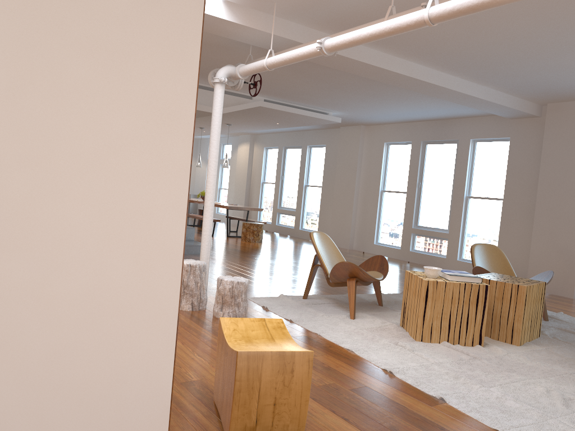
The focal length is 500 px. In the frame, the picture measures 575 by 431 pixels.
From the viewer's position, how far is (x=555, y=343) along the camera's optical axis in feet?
14.5

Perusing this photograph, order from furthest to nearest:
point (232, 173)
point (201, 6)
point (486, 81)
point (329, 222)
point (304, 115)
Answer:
point (232, 173) > point (329, 222) > point (304, 115) > point (486, 81) > point (201, 6)

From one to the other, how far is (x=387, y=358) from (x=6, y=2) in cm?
317

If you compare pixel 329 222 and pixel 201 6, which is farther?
pixel 329 222

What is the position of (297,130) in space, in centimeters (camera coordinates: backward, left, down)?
(-1266, -25, -216)

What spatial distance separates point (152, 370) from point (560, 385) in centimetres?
302

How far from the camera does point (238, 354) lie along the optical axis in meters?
2.10

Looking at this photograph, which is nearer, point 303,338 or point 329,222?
point 303,338

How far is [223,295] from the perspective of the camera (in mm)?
4209

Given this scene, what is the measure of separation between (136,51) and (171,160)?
0.29 meters

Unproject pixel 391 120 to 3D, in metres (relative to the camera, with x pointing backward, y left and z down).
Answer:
(-9.81, -2.04, -1.86)

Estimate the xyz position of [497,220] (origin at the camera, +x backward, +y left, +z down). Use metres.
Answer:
(-8.23, -3.48, 0.09)

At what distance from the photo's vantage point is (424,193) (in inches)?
374

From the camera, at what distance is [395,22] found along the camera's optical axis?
3.17 m

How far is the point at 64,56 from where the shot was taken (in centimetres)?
119

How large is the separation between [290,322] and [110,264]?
3134mm

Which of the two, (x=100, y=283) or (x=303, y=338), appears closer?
(x=100, y=283)

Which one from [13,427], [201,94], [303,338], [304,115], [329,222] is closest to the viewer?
[13,427]

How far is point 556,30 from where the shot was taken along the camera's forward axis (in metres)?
4.49

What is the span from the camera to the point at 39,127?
3.84 feet

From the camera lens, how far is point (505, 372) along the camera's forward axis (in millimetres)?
3452

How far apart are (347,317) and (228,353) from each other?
2.50m

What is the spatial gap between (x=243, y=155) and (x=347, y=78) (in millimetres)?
8465
